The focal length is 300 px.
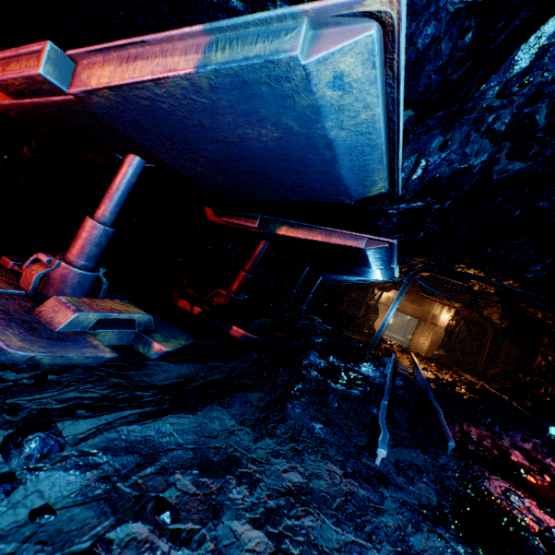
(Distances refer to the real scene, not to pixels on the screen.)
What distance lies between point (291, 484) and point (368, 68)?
2.31 m

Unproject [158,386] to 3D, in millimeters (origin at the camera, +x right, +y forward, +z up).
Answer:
(-920, 2249, -842)

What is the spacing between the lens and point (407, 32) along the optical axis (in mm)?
1506

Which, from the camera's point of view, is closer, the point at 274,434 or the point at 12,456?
the point at 12,456

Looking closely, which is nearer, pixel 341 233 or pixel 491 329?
pixel 341 233

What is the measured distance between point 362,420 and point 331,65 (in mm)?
3454

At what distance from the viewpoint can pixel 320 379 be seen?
14.5ft

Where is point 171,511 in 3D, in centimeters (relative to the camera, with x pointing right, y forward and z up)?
(-45, 124, -100)

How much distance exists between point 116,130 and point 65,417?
1954mm

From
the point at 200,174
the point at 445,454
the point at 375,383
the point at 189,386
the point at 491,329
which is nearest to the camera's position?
the point at 189,386

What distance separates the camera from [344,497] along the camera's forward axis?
76.5 inches

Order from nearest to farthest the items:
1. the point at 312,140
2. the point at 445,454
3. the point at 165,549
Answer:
the point at 165,549, the point at 312,140, the point at 445,454

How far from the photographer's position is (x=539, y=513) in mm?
3068

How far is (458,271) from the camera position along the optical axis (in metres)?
9.58

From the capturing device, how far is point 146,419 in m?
1.77

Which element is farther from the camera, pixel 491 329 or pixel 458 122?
pixel 491 329

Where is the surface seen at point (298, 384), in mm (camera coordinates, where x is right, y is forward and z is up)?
(229, 3281, -1194)

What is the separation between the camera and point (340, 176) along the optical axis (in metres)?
2.25

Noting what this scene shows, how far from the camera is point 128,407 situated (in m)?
1.81

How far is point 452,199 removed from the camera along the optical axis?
5.80 metres

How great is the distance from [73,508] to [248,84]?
201 centimetres

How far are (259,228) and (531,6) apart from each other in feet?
11.8

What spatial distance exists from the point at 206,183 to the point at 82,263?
1.39 metres
